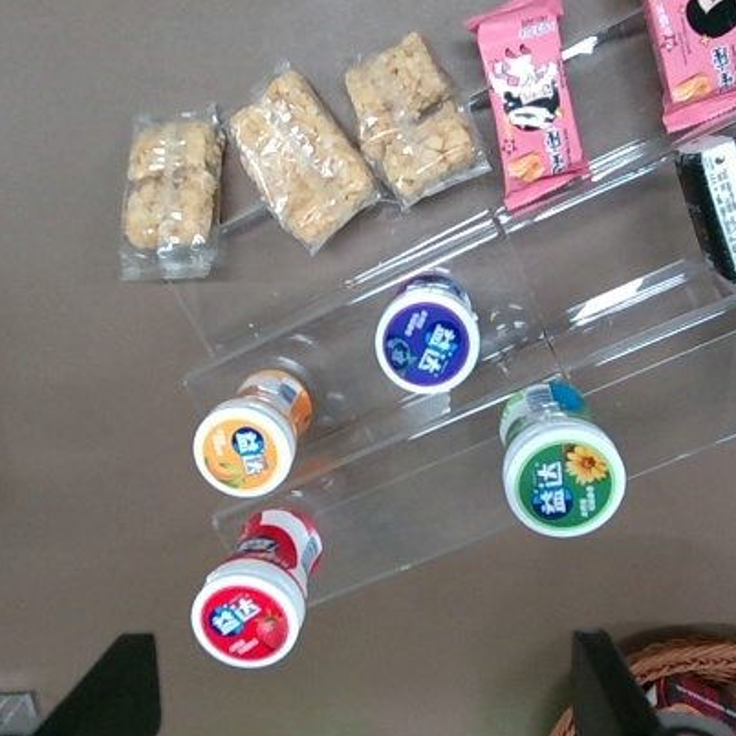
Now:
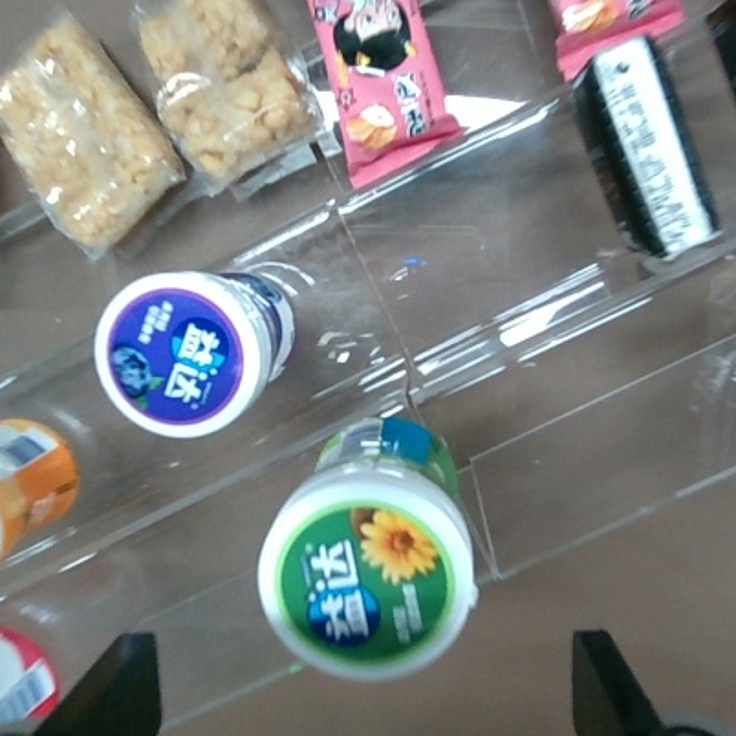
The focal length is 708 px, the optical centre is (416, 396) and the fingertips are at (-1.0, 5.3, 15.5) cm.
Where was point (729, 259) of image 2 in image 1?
out of view
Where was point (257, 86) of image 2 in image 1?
[441, 133]
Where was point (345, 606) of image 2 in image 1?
[553, 497]
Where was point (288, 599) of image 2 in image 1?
[522, 491]
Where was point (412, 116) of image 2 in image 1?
[556, 159]
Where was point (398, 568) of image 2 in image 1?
[585, 477]
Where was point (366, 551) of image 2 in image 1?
[568, 467]
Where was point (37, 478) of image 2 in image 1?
[298, 412]
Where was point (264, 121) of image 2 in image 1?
[447, 160]
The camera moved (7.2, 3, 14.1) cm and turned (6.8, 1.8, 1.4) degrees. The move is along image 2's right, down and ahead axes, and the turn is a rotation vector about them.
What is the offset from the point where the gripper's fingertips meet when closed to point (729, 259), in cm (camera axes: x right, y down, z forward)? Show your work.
Match in image 1: out of view, so can't triangulate
Depth ≈ 25.0 cm
Right of the camera = (x − centre x) × depth / focal length = (729 − 416) × 25.0 / 708 = 11.1 cm
Down from the camera = (y − centre y) × depth / focal length = (259 − 396) × 25.0 / 708 = -4.8 cm
Offset = (right, down, depth) − fingertips = (11.1, -4.8, 25.0) − (-1.0, 5.3, 15.5) = (12.1, -10.1, 9.5) cm
Would the fingertips close on that exact spot? no
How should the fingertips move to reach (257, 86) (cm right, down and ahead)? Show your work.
Match in image 1: (441, 133)
Lens distortion: small
Without the rotation = (441, 133) rotated by (-6.8, -1.8, -1.4) degrees = (413, 225)
Disparity in x = 413 − 257 = 156 px
Pixels from centre = 413 − 416 = -3 px
Depth = (focal length × move right − pixels from centre × move ahead) / disparity = (708 × 7.2 − (-3) × 14.1) / 156 = (5097.6 − (-42.3)) / 156 = 5139.9 / 156 = 32.9 cm
Right of the camera = (x − centre x) × depth / focal length = (257 − 416) × 32.9 / 708 = -7.4 cm
Down from the camera = (y − centre y) × depth / focal length = (86 − 396) × 32.9 / 708 = -14.4 cm
Offset = (right, down, depth) − fingertips = (-7.4, -14.4, 32.9) − (-1.0, 5.3, 15.5) = (-6.4, -19.7, 17.4) cm
Would the fingertips close on that exact spot? no
